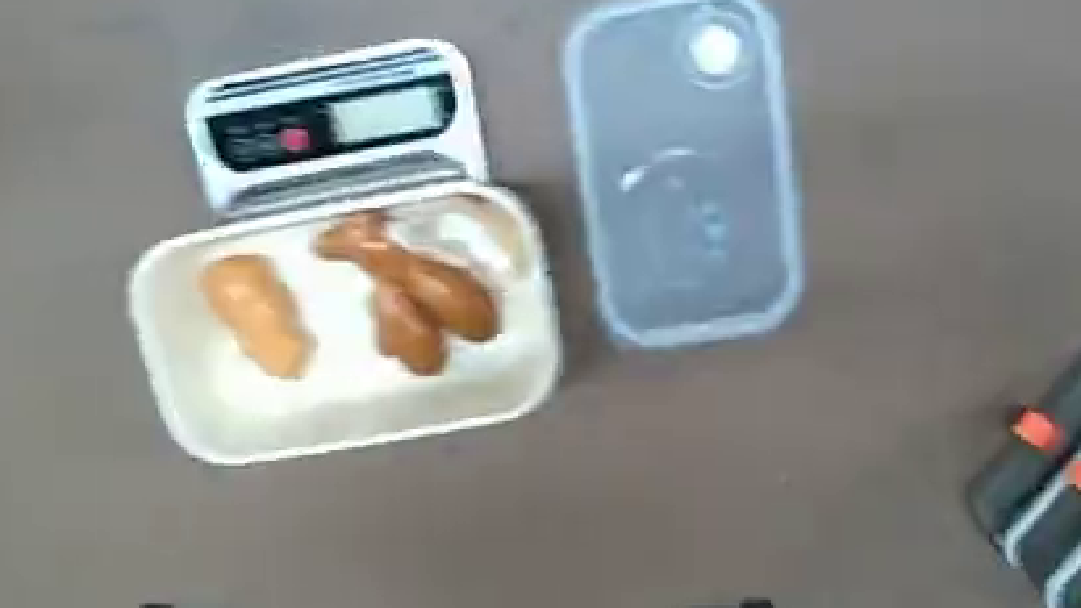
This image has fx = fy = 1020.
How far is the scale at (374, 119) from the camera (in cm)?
54.8
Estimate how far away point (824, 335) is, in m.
0.580
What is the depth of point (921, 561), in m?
0.616
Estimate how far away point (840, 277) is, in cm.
57.0
